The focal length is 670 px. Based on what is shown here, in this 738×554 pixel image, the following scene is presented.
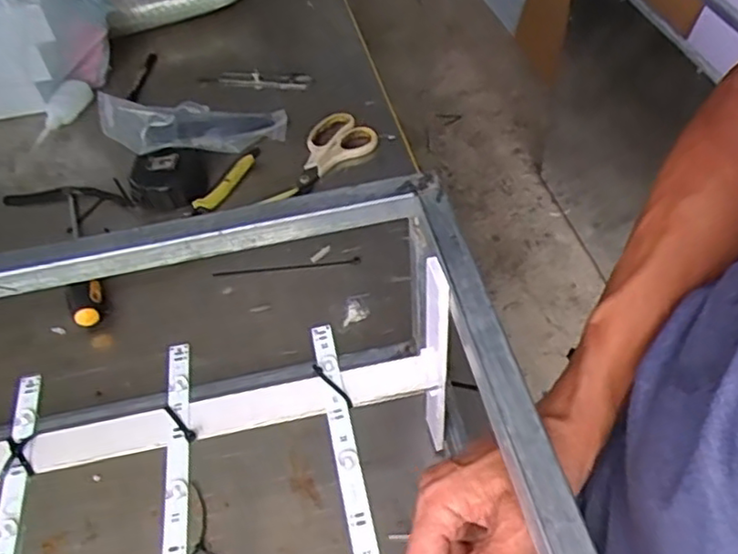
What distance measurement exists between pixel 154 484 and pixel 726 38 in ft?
4.930

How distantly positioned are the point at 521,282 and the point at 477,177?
398 mm

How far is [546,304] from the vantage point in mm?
1528

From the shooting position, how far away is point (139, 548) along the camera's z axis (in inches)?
19.40

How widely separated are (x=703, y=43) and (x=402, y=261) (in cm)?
120.3

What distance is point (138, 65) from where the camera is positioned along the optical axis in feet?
2.969

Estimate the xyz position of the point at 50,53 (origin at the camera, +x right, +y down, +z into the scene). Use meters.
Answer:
(-0.384, -0.270, 0.803)

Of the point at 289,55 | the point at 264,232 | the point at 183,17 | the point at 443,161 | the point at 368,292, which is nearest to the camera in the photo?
the point at 264,232

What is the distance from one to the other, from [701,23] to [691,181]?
1300 mm

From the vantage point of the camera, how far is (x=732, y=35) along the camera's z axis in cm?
145.9

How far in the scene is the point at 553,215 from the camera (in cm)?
171.3

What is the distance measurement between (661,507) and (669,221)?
6.65 inches

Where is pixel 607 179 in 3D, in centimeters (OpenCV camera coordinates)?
(65.2, -26.6, 182.3)

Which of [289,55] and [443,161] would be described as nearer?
[289,55]

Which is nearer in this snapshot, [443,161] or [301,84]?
[301,84]

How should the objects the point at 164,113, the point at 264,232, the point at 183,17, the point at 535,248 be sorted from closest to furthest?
the point at 264,232 → the point at 164,113 → the point at 183,17 → the point at 535,248

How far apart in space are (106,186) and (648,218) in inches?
23.64

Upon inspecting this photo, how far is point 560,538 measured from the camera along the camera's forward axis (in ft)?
0.917

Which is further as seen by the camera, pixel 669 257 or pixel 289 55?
pixel 289 55

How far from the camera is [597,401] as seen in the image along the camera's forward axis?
35.4 centimetres

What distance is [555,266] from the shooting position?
161.0 cm

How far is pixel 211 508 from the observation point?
50.5 cm

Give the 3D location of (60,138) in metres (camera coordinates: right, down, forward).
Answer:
(-0.376, -0.169, 0.811)
